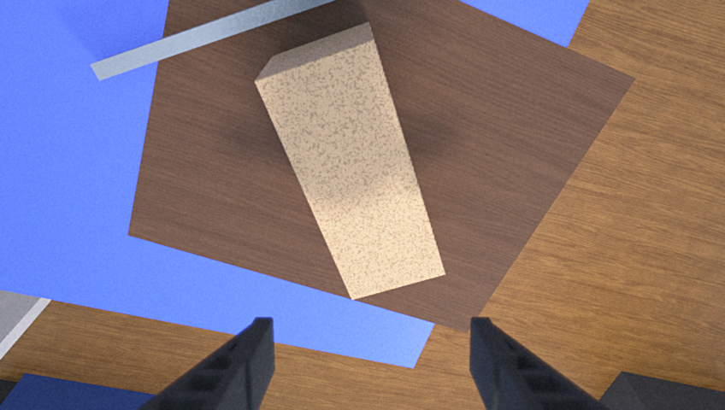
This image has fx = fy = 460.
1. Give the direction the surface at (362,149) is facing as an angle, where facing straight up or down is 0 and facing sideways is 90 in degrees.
0°
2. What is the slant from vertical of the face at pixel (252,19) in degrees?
90°
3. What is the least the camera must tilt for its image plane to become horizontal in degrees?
29°
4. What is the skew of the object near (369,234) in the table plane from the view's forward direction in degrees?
16°
